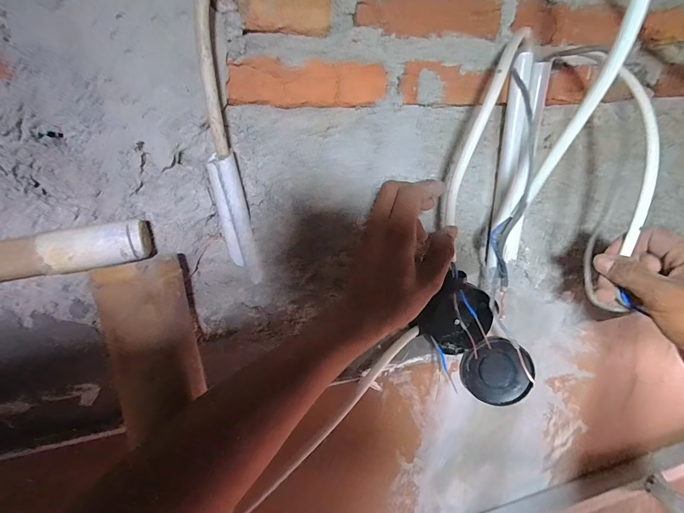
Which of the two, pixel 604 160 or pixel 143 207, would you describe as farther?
pixel 604 160

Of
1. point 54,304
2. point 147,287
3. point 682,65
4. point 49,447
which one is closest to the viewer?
point 147,287

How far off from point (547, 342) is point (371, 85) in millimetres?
420

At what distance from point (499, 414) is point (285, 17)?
564mm

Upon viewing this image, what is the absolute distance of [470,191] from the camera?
417mm

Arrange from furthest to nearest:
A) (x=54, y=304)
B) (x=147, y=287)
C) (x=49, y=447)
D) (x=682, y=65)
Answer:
(x=682, y=65) → (x=49, y=447) → (x=54, y=304) → (x=147, y=287)

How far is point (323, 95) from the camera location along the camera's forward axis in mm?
333

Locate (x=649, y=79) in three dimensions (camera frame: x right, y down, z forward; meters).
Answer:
(0.390, -0.224, 0.429)

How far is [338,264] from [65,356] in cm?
27.2

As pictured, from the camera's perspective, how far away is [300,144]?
1.136 ft

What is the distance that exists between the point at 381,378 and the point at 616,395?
0.435 m

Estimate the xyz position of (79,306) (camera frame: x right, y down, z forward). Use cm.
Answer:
(-23.1, 4.4, 29.8)

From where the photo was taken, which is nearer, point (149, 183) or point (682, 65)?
point (149, 183)

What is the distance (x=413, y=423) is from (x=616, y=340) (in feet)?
1.123

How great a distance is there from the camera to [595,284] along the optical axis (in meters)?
0.321

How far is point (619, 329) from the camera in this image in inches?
20.00

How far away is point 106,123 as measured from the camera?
0.938 ft

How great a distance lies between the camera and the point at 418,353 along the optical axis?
1.391 feet

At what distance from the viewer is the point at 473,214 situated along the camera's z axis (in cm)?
42.5

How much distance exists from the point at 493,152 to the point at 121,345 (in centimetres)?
43.6

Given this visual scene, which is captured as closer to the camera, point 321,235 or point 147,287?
point 147,287

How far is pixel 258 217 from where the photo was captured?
0.338m

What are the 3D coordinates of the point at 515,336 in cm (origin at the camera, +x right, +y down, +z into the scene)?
(23.5, 10.8, 46.0)
